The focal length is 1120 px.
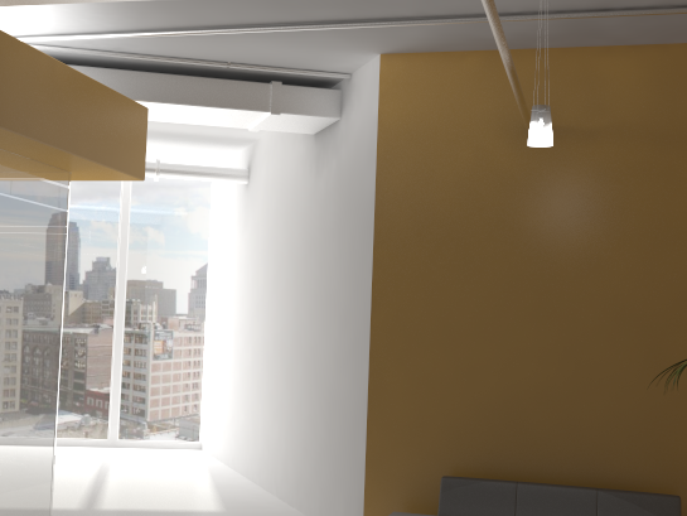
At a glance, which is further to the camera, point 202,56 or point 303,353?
point 303,353

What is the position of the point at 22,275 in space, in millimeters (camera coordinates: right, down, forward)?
(-2703, 150, 9204)

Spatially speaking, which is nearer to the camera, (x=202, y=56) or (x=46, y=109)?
(x=46, y=109)

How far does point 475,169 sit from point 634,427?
101 inches

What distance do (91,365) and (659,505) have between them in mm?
10358

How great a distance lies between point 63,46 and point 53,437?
3.63 metres

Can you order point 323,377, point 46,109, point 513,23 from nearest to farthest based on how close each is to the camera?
point 46,109
point 513,23
point 323,377

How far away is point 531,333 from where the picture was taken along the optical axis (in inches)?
389

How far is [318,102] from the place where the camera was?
11.4 meters

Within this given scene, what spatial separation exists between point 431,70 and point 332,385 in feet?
10.7

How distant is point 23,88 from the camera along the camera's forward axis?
8172 millimetres

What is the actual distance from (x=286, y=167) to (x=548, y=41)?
14.6 ft

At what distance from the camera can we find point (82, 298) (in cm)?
1729

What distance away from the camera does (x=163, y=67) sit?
1107cm

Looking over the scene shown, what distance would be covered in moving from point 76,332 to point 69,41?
314 inches

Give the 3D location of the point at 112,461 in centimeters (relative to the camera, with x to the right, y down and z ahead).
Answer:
(-325, 287, 1555)

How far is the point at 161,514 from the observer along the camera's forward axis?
11350 millimetres

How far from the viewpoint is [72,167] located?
9.72 m

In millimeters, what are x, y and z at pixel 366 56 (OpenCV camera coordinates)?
(205, -1874, 10448)

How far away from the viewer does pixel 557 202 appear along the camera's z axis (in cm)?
991

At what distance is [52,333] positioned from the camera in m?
9.76

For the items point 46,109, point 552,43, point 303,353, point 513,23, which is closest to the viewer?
point 46,109

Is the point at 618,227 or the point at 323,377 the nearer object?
the point at 618,227
